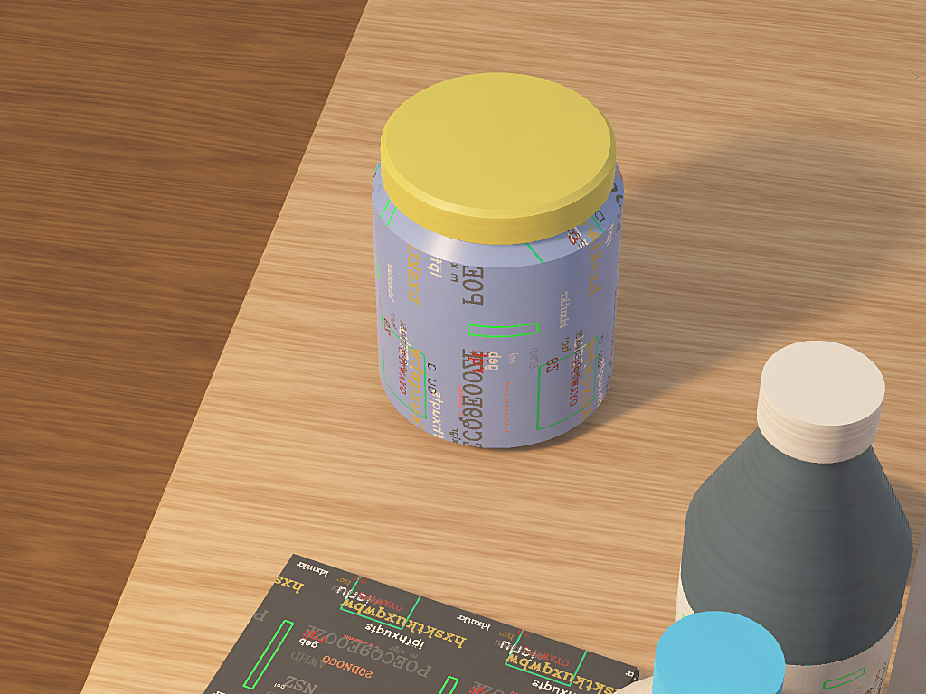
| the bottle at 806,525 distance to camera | 20.4 in |
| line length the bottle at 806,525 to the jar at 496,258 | 7.6 in |
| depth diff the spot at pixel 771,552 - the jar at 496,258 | -6.2 in |
